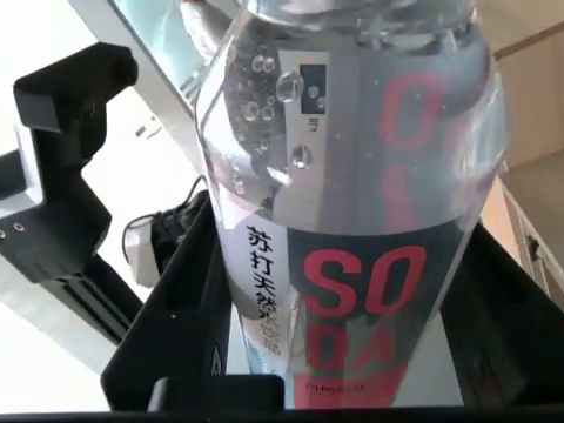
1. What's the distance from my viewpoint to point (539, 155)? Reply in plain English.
Point (539, 155) is at a depth of 0.776 m.
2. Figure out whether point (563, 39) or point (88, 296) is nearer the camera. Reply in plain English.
Point (88, 296) and point (563, 39) differ in depth, and the closer of them is point (88, 296).
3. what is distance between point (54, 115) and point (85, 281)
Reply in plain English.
The Euclidean distance from point (54, 115) to point (85, 281) measures 0.176 m.
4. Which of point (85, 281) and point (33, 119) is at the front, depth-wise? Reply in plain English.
Of point (33, 119) and point (85, 281), the one nearer the lens is point (33, 119).
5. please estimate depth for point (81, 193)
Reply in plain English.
Point (81, 193) has a depth from the camera of 0.310 m.
